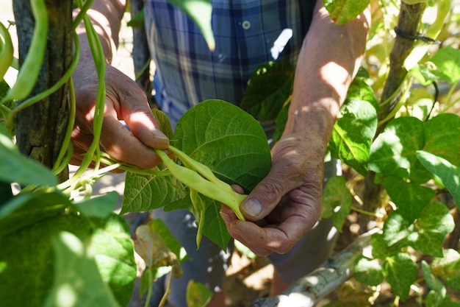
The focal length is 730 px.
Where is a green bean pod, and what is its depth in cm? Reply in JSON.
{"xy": [203, 185], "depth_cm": 75.9}
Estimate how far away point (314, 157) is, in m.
1.006
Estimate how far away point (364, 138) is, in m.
1.124
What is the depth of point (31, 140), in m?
0.662
